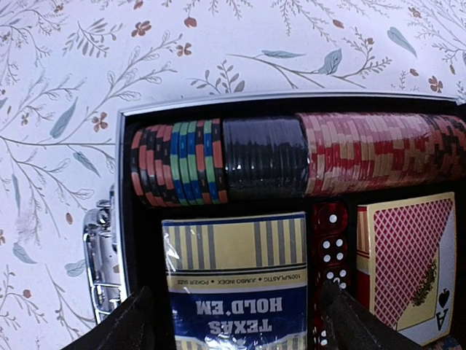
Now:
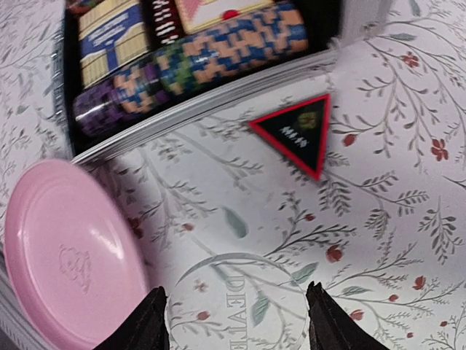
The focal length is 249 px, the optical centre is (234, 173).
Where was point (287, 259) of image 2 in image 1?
out of view
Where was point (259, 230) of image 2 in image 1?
out of view
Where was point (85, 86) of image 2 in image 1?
out of view
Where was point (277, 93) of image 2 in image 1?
out of view
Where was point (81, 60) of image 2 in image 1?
[176, 337]
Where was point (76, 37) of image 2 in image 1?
[155, 269]
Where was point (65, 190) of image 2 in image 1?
out of view
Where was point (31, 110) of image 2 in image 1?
[43, 276]
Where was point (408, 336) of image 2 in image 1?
out of view
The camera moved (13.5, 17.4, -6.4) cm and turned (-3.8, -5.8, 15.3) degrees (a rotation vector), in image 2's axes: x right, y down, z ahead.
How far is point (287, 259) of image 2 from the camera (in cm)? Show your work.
In image 1: out of view, so can't triangulate
Depth by eye ≈ 16.3 cm
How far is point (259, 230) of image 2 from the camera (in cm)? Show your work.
In image 1: out of view, so can't triangulate
Depth by eye ≈ 16.8 cm
